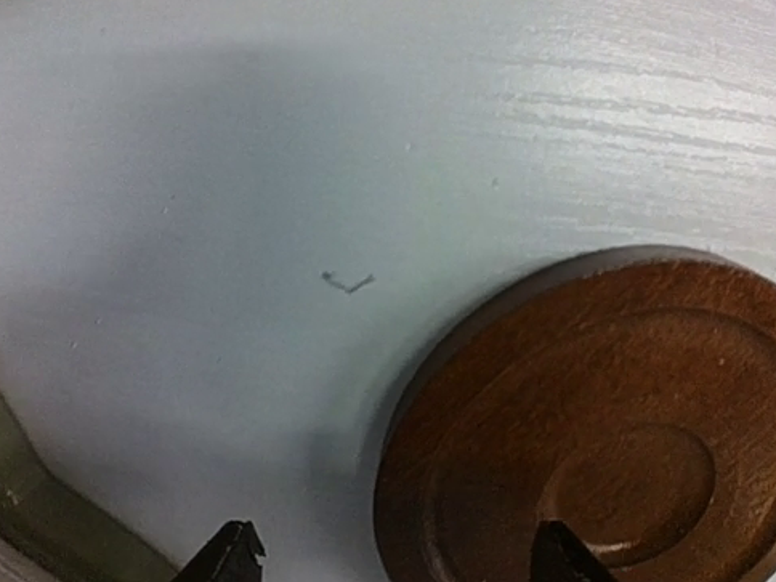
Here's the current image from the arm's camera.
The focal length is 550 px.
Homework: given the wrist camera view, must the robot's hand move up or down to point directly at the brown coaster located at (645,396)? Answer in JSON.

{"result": "up"}

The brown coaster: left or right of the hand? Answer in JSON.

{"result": "right"}

